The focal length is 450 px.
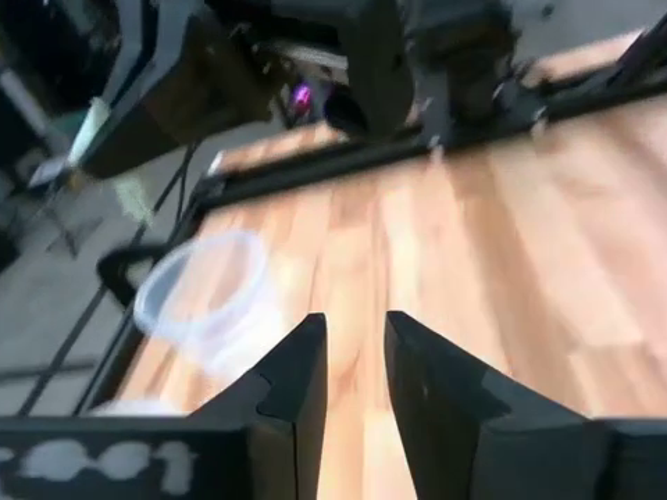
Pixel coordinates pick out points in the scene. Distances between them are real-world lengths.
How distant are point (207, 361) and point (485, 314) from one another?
0.670 feet

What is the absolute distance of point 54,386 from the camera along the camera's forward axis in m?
1.752

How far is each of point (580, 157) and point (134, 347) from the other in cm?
46.1

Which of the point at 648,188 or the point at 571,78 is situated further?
the point at 571,78

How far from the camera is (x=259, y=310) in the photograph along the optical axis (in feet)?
1.053

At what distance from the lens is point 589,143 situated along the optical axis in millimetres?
447

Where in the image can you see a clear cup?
(204, 285)

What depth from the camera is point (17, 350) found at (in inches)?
80.53

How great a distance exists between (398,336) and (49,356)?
2.288 m

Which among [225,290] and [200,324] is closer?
[200,324]

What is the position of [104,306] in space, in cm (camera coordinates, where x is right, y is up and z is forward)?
(-109.4, -26.9, 210.5)

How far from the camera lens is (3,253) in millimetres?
2839

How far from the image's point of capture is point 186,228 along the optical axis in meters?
0.555

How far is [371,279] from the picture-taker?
0.396m

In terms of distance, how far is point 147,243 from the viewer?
0.498 meters

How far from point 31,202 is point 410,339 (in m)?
4.132

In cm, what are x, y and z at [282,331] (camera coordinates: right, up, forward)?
(-4.2, -6.6, 36.6)

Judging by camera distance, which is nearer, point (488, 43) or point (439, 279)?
point (439, 279)
